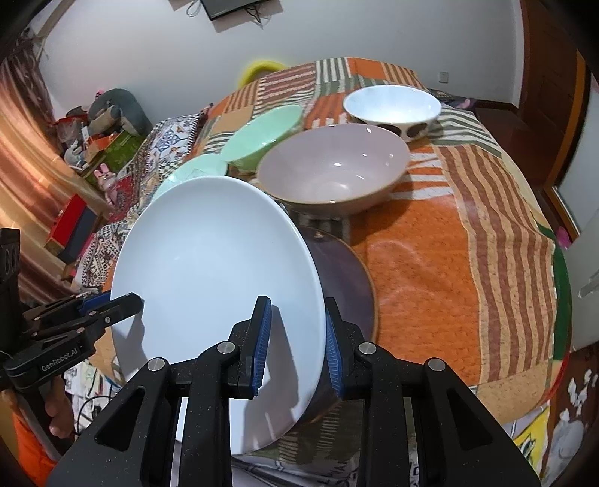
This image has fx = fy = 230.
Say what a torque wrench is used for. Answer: Tightening bolts to a set torque
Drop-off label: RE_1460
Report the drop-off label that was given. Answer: The drop-off label is RE_1460.
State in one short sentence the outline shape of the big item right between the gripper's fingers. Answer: It is round, appearing as an oval from this angle.
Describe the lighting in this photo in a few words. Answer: Indoor light, fairly even
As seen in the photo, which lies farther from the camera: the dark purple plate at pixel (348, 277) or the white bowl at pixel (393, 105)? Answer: The white bowl
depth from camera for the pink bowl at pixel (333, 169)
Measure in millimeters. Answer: 266 millimeters
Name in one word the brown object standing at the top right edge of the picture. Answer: Door
